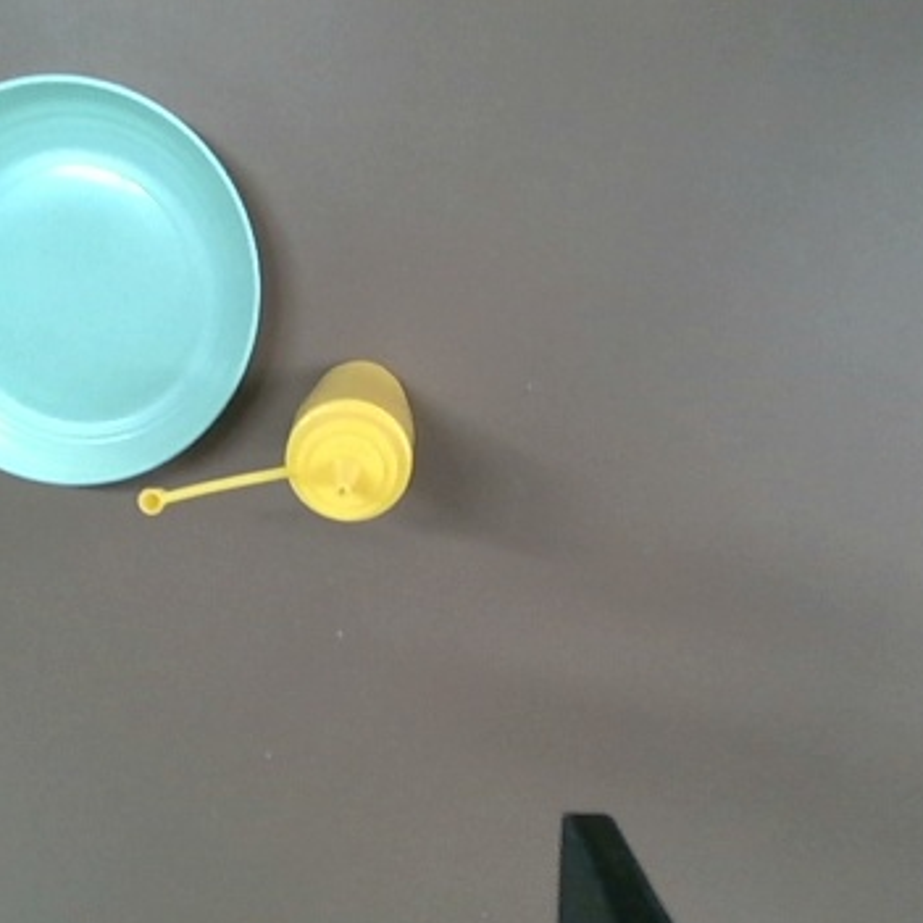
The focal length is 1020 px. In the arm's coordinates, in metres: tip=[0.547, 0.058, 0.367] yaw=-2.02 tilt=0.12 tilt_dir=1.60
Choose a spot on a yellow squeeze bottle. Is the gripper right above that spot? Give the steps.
Yellow squeeze bottle: pixel (345, 466)
Spot straight below the gripper: (365, 521)
Offset right in the picture ≈ -0.007 m
Offset up in the picture ≈ 0.022 m
Picture right, in the arm's axes = (cos(yaw), sin(yaw)) = (cos(-2.02), sin(-2.02)) = (-0.434, -0.901)
Picture up, in the arm's axes = (-sin(yaw), cos(yaw)) = (0.901, -0.434)
Move = offset right × picture right + offset up × picture up = -0.007 × (-0.434, -0.901) + 0.022 × (0.901, -0.434) = (0.023, -0.003) m
Goal = tip + move = (0.547, 0.058) + (0.023, -0.003) = (0.570, 0.055) m
Length of the move = √(0.023² + (-0.003)²) = 0.023 m
Lined up (within 0.02 m)? 0.023 ≥ 0.02, so no
